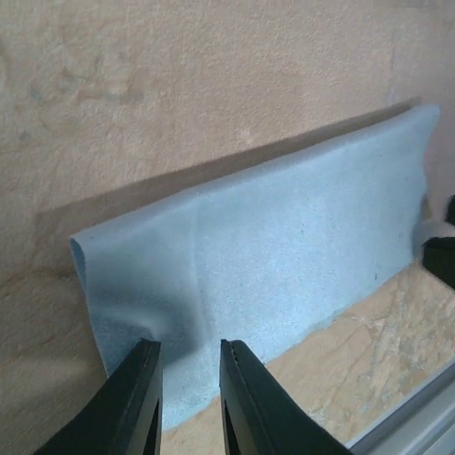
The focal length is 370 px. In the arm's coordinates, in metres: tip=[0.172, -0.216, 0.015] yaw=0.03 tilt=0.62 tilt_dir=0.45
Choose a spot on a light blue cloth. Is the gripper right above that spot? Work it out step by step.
Light blue cloth: pixel (253, 256)
Spot straight below the gripper: (181, 351)
Offset right in the picture: about 0.025 m
Offset up in the picture: about 0.022 m
Picture right, in the arm's axes = (cos(yaw), sin(yaw)) = (cos(0.03), sin(0.03)) = (1.000, 0.030)
Picture up, in the arm's axes = (-sin(yaw), cos(yaw)) = (-0.030, 1.000)
Move = offset right * picture right + offset up * picture up = 0.025 * (1.000, 0.030) + 0.022 * (-0.030, 1.000) = (0.024, 0.023) m
New position = tip + move = (0.172, -0.216) + (0.024, 0.023) = (0.196, -0.193) m
Distance to move = sqrt(0.024^2 + 0.023^2) = 0.033 m
Lined up (within 0.02 m)? 0.033 >= 0.02, so no
